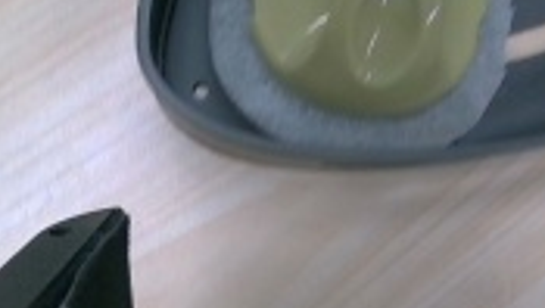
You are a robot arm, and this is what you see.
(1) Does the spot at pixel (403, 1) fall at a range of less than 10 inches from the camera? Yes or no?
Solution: yes
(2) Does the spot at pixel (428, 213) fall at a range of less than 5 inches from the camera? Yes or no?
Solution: no
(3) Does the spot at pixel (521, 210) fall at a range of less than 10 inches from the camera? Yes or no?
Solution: yes
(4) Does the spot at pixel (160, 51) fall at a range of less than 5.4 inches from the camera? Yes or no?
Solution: no
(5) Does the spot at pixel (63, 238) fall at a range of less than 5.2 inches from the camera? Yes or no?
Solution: yes
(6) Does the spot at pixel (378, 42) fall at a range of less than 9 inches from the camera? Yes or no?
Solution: yes
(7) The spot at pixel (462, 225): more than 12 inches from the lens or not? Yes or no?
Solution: no
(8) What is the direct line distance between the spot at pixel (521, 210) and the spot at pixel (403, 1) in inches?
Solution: The straight-line distance between the spot at pixel (521, 210) and the spot at pixel (403, 1) is 3.2 inches.
